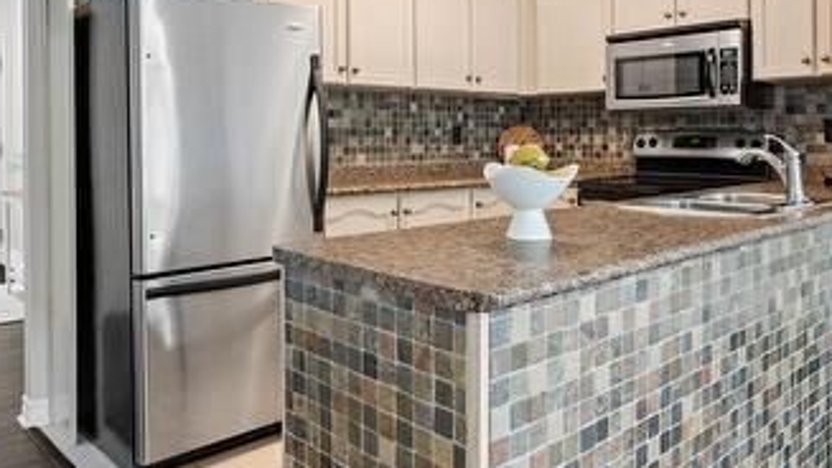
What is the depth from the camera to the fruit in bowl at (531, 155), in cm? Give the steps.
Edge pixels: (508, 152), (549, 160)
Actual size parallel to the image plane: about 8.6 cm
Size in pixels = sqrt((549 - 508)^2 + (160 - 152)^2) = 42 px
Focal length: about 720 px
Distance from the camera = focal length * actual size / size in pixels = 720 * 8.6 / 42 = 147.4 cm
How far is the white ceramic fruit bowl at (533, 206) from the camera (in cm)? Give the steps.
Edge pixels: (482, 172), (577, 172)
Actual size parallel to the image plane: about 19.6 cm
Size in pixels = 577 - 482 = 95 px
Distance from the camera = focal length * actual size / size in pixels = 720 * 19.6 / 95 = 148.5 cm
